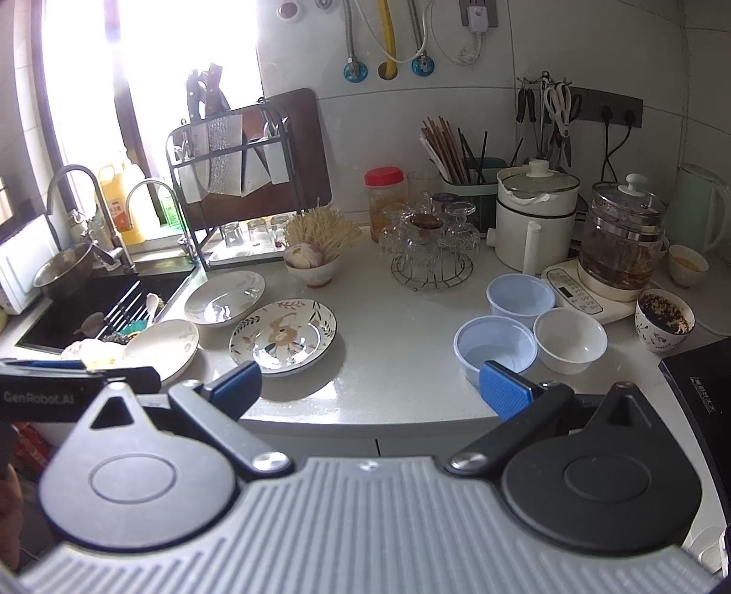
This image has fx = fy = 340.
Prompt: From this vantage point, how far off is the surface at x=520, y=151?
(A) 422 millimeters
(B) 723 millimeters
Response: (B)

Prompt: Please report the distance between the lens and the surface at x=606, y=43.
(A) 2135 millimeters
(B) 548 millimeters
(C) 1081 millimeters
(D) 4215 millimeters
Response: (B)

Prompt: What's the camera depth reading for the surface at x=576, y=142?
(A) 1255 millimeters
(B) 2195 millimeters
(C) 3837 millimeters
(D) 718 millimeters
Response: (D)

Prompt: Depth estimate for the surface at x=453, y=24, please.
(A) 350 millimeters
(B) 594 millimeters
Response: (B)

